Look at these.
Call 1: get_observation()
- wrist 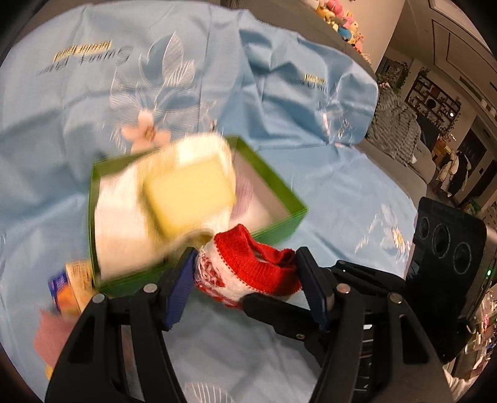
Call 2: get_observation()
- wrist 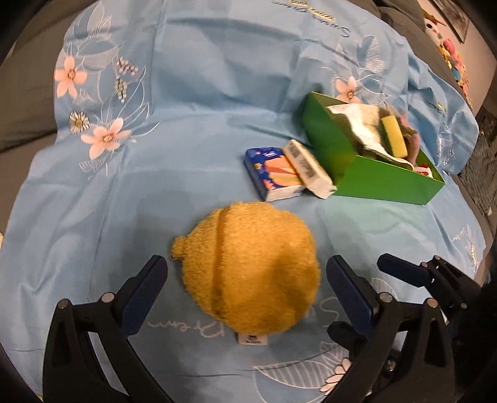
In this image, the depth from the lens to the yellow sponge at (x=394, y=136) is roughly 21 centimetres.
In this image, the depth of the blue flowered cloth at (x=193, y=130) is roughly 28 centimetres.
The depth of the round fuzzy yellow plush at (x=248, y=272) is 14 centimetres.
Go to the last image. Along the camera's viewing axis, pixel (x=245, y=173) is 24 centimetres out.
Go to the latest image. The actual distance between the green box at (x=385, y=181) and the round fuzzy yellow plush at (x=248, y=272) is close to 22 centimetres.
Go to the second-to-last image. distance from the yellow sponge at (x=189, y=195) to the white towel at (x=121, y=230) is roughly 8 centimetres
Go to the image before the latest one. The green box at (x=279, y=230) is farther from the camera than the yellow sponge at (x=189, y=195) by 5 centimetres.
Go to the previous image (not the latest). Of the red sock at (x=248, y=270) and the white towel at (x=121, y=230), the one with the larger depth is the white towel.
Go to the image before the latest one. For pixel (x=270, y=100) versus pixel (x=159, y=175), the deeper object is pixel (x=270, y=100).
